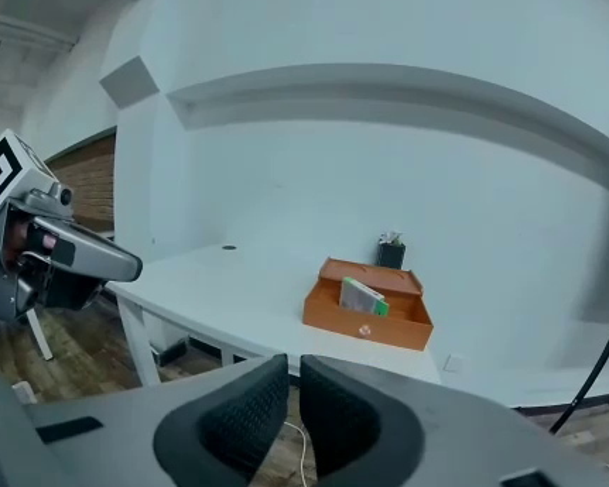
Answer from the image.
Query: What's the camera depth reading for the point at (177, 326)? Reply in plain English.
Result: Somewhere near 45.3 cm.
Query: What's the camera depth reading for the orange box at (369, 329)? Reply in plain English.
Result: Somewhere near 42.7 cm.
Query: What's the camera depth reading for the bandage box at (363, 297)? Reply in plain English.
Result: Somewhere near 47.3 cm.
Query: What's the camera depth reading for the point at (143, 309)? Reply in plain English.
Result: Somewhere near 49.5 cm.
